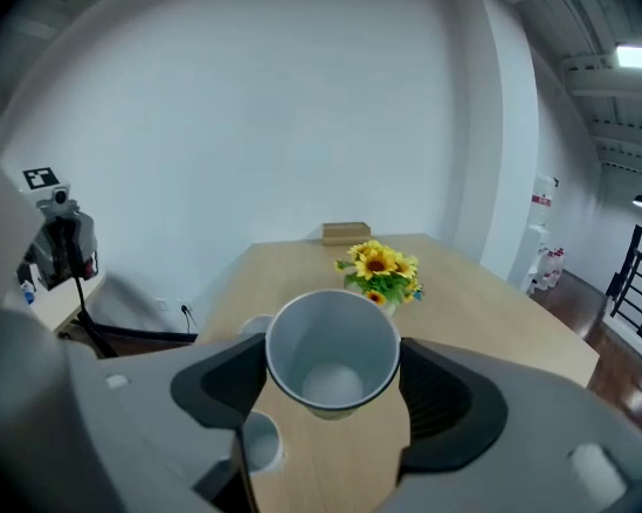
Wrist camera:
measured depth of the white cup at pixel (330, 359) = 111mm
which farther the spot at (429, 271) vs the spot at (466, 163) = the spot at (466, 163)
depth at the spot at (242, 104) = 625mm
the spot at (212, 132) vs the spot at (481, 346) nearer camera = the spot at (481, 346)
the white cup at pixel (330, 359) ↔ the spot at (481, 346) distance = 405mm
